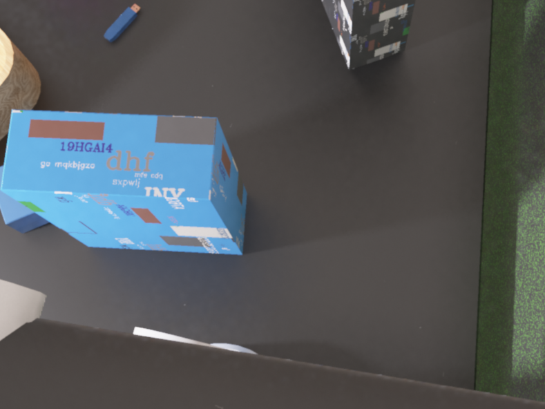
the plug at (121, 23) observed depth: 80.2 cm
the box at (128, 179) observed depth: 55.1 cm
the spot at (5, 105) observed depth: 75.5 cm
